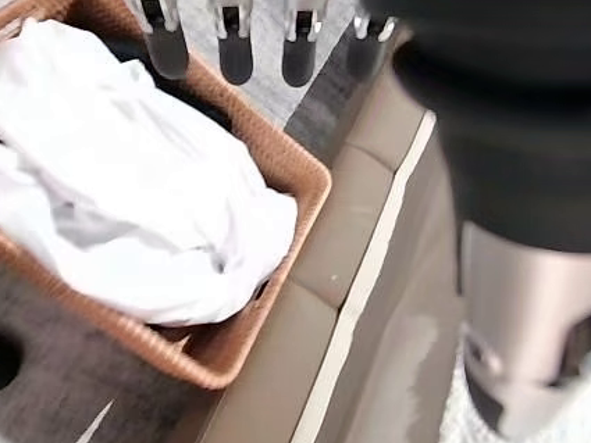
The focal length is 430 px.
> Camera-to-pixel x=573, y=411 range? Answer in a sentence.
It's 37 cm away.
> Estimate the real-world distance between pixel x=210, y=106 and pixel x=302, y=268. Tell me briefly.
Best guess: 22 cm.
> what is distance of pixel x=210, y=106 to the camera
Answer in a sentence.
It's 49 cm away.
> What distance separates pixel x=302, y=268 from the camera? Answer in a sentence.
The depth is 51 cm.
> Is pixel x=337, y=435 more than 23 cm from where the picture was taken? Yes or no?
yes
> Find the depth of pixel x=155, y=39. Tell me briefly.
15 cm.
